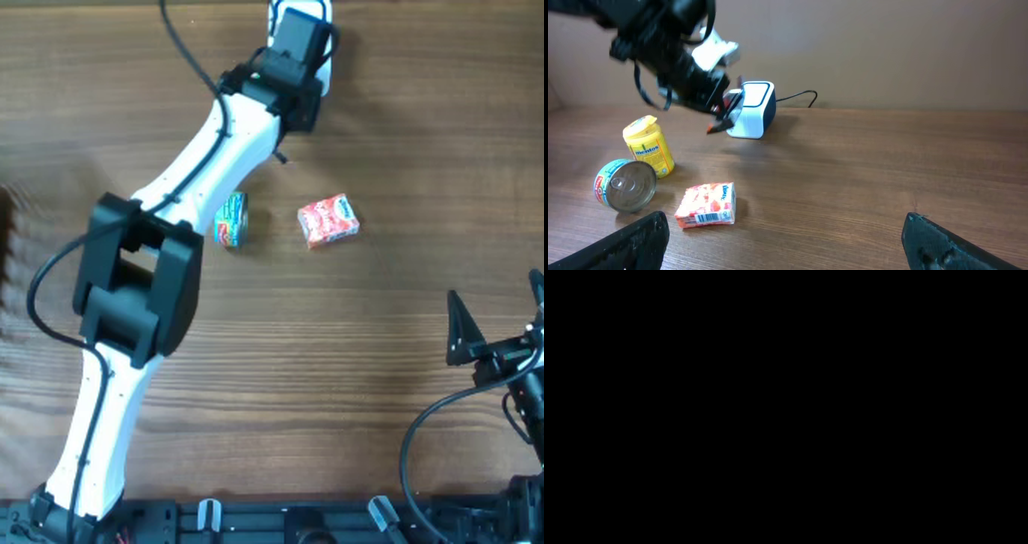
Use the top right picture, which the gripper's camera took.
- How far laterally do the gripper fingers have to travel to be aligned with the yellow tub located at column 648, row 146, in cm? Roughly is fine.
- 22 cm left.
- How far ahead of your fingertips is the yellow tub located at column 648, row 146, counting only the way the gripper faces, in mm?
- 269 mm.
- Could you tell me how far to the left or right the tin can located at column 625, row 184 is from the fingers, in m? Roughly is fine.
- 0.23 m left.
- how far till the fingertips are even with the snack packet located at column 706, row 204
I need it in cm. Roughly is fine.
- 18 cm.
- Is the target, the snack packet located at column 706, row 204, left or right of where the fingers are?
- Left.
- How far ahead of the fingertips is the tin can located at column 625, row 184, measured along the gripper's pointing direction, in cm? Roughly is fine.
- 20 cm.
